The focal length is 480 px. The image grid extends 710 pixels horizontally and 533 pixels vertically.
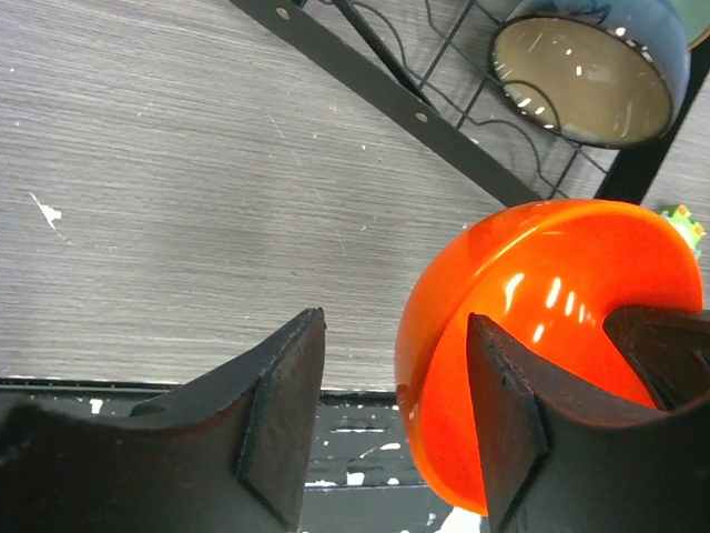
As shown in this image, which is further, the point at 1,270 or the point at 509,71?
the point at 509,71

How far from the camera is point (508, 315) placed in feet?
0.585

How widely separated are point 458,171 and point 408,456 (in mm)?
218

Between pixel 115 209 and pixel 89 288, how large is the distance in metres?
0.051

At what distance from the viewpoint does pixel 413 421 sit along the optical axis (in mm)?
132

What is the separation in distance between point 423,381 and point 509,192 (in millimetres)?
214

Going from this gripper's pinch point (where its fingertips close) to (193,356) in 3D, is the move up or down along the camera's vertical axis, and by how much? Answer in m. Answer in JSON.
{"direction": "down", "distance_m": 0.040}

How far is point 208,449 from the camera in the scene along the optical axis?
0.210 feet

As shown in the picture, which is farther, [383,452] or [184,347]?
[383,452]

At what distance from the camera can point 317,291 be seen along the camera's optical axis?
0.337 m

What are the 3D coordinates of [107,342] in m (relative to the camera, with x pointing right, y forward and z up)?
(-0.153, 0.312, -0.047)

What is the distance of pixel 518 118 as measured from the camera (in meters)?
0.359

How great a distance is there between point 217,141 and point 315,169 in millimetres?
64

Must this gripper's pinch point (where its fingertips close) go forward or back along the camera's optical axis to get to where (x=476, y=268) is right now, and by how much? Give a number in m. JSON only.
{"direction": "back", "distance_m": 0.026}

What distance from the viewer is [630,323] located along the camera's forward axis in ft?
0.553

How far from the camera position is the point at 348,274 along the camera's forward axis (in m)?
0.341

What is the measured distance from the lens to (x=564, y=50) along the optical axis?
30.8cm

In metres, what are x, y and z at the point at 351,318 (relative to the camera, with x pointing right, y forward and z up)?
(-0.002, 0.343, -0.037)

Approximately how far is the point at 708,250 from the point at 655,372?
1.089 feet

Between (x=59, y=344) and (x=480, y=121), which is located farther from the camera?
(x=480, y=121)

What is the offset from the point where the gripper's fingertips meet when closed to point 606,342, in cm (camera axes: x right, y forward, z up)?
(8.7, 3.1, -1.1)

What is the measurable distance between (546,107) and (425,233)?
5.18 inches

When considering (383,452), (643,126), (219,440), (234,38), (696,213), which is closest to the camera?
(219,440)

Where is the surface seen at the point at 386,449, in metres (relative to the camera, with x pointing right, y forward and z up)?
(0.024, 0.353, -0.135)

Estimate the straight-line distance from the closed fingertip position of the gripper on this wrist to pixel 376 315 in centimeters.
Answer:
19.9

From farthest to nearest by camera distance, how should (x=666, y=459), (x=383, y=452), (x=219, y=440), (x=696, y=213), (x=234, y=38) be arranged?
(x=696, y=213), (x=383, y=452), (x=234, y=38), (x=219, y=440), (x=666, y=459)

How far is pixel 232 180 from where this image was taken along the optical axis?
1.055 ft
